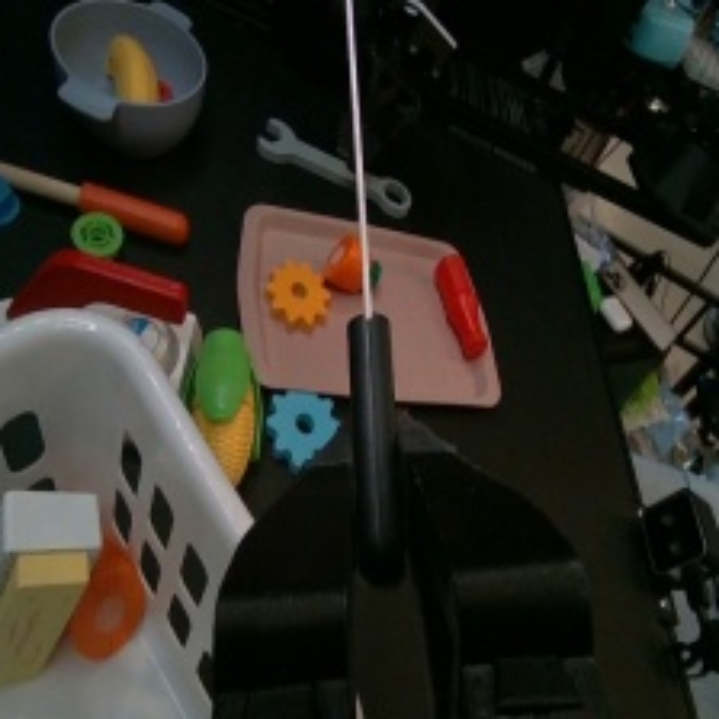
Question: Does the photo show an orange carrot-like stick?
Answer: yep

Question: Where in the image can you see the blue bowl?
Answer: x=133, y=65

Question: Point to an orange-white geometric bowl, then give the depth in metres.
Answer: not in view

